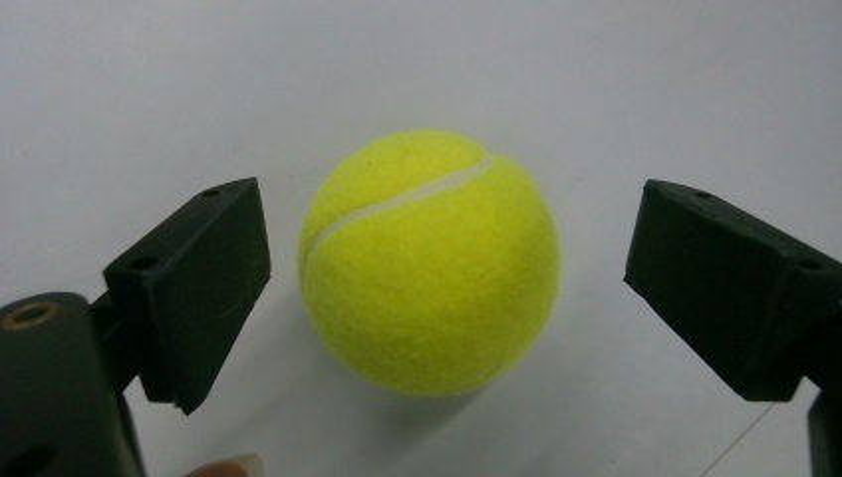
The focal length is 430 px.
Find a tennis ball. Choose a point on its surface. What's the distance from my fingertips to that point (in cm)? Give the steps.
Where the fingertips would meet: at (440, 220), depth ≈ 10.8 cm
Tennis ball: at (427, 245), depth ≈ 8.4 cm
Ahead = object depth − fingertip depth = 8.4 − 10.8 = -2.4 cm
Right of the fingertips ≈ -0.3 cm
Down from the fingertips ≈ 0.6 cm
Distance = √(ahead² + right² + down²) = √((-2.4)² + (-0.3)² + 0.6²) = 2.5 cm
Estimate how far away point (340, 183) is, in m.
0.10
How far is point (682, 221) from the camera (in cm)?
8.3
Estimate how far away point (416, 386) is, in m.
0.10
